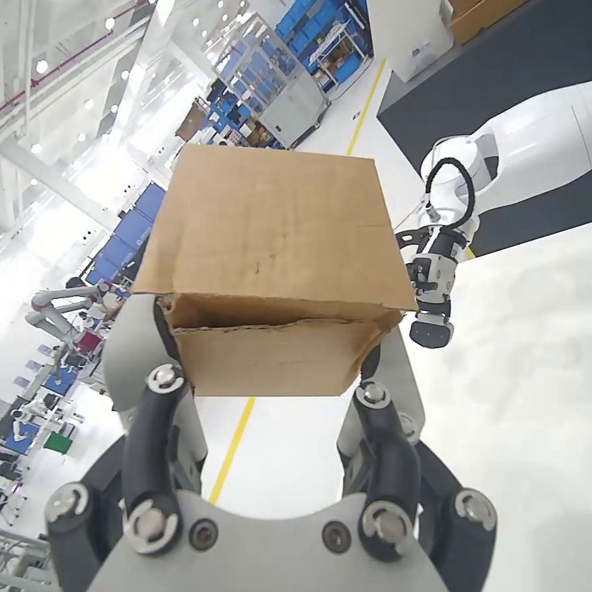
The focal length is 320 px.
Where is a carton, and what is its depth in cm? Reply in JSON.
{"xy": [267, 229], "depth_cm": 10.0}
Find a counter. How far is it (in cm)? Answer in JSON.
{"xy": [583, 360], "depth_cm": 44.7}
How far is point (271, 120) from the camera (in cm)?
584.7
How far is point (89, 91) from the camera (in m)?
6.453
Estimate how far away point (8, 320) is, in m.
6.651
